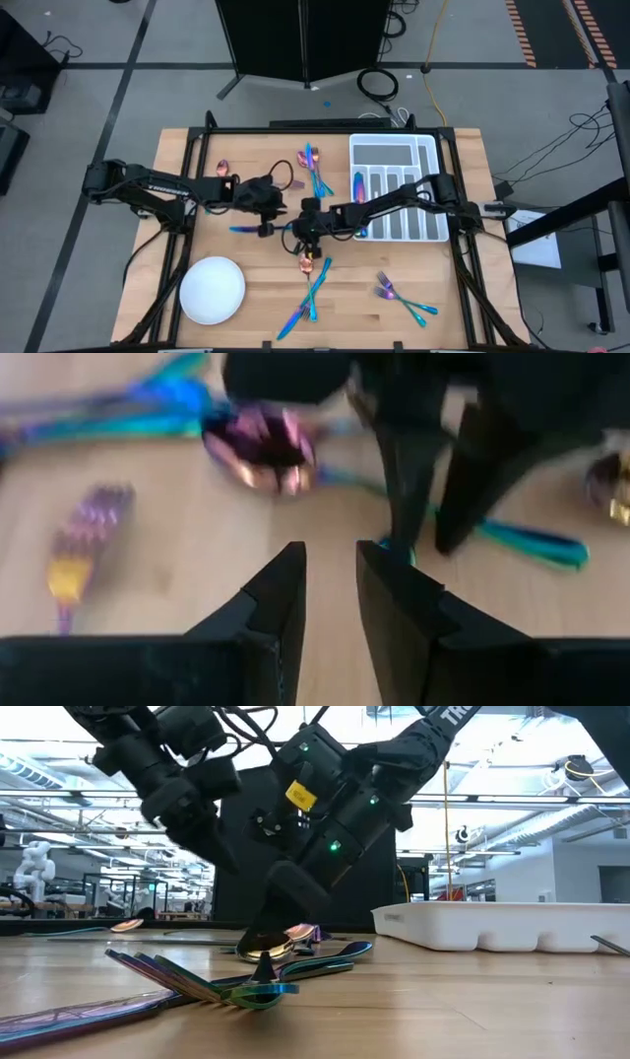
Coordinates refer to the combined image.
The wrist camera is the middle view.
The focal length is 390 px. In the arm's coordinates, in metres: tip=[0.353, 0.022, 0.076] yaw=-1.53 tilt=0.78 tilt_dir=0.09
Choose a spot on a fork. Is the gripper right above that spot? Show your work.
Fork: at (77, 546)
Where the gripper would land: (330, 608)
Gap right in the image: about -0.132 m
Gap up in the image: about 0.030 m
Image right, in the arm's axes = (cos(yaw), sin(yaw)) = (cos(-1.53), sin(-1.53)) = (0.041, -0.999)
Image up, in the arm's axes = (-sin(yaw), cos(yaw)) = (0.999, 0.041)
Move = gap right * image right + gap up * image up = -0.132 * (0.041, -0.999) + 0.030 * (0.999, 0.041) = (0.025, 0.133) m
Target = tip + move = (0.353, 0.022) + (0.025, 0.133) = (0.378, 0.155) m
Distance to move = sqrt(0.025^2 + 0.133^2) = 0.135 m
Lined up (within 0.02 m)? 0.135 >= 0.02, so no
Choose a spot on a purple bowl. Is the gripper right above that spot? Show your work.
Purple bowl: at (261, 457)
Where the gripper would land: (330, 608)
Gap right in the image: about -0.035 m
Gap up in the image: about 0.077 m
Image right, in the arm's axes = (cos(yaw), sin(yaw)) = (cos(-1.53), sin(-1.53)) = (0.041, -0.999)
Image up, in the arm's axes = (-sin(yaw), cos(yaw)) = (0.999, 0.041)
Move = gap right * image right + gap up * image up = -0.035 * (0.041, -0.999) + 0.077 * (0.999, 0.041) = (0.075, 0.038) m
Target = tip + move = (0.353, 0.022) + (0.075, 0.038) = (0.428, 0.060) m
Distance to move = sqrt(0.075^2 + 0.038^2) = 0.084 m
Lined up (within 0.02 m)? 0.084 >= 0.02, so no
